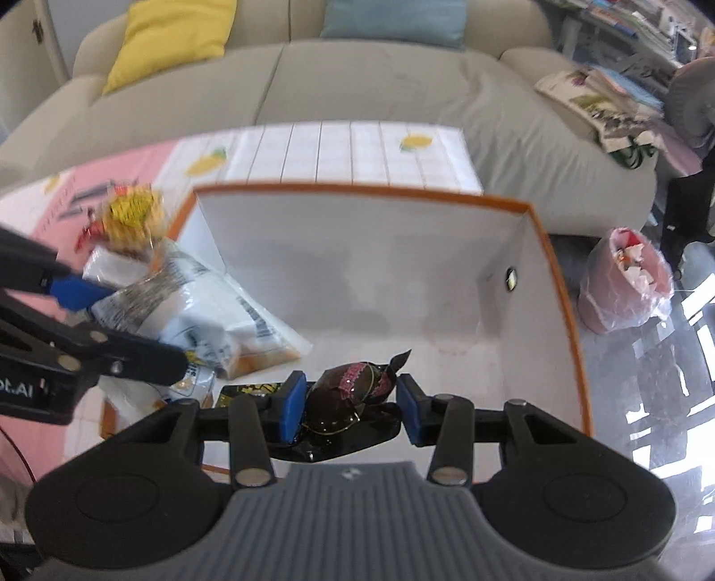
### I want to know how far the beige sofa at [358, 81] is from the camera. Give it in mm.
I'd estimate 599 millimeters.

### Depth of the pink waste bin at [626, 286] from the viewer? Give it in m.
0.568 meters, roughly.

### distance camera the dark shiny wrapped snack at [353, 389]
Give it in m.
Somewhere near 0.137 meters.

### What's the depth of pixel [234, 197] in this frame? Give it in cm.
Its depth is about 25.9 centimeters.

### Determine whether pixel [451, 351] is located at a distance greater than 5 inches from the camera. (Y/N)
Y

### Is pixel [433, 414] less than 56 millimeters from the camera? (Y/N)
N

